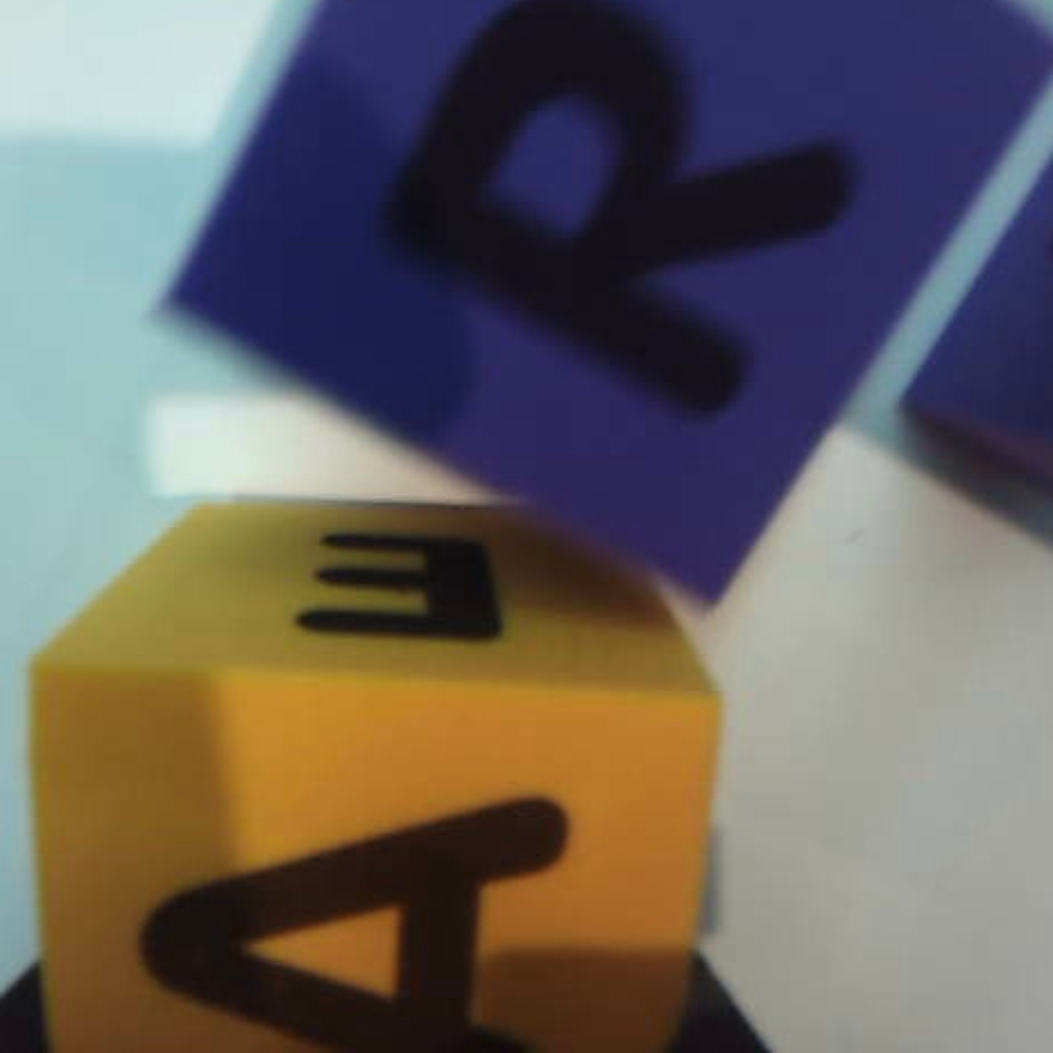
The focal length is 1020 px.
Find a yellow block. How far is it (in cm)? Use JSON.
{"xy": [377, 759], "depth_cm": 7.0}
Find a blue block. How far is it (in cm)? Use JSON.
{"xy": [596, 227], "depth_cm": 7.1}
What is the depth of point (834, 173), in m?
0.07
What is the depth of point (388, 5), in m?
0.07
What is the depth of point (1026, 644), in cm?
14.8
